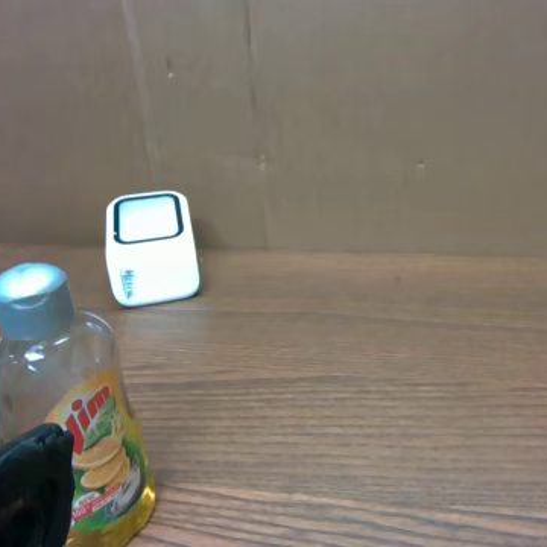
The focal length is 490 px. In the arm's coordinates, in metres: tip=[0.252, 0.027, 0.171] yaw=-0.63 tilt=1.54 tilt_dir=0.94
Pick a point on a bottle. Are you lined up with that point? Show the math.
Bottle: pixel (55, 371)
Going straight down, the gripper lands: below the image
Gap right in the image ~ -0.131 m
Gap up in the image ~ 0.111 m
Image right, in the arm's axes = (cos(yaw), sin(yaw)) = (cos(-0.63), sin(-0.63)) = (0.808, -0.589)
Image up, in the arm's axes = (-sin(yaw), cos(yaw)) = (0.589, 0.808)
Move = gap right * image right + gap up * image up = -0.131 * (0.808, -0.589) + 0.111 * (0.589, 0.808) = (-0.040, 0.167) m
Target = tip + move = (0.252, 0.027) + (-0.040, 0.167) = (0.212, 0.194) m
Length of the move = sqrt((-0.040)**2 + 0.167**2) = 0.172 m
Lined up (within 0.02 m)? 0.172 >= 0.02, so no
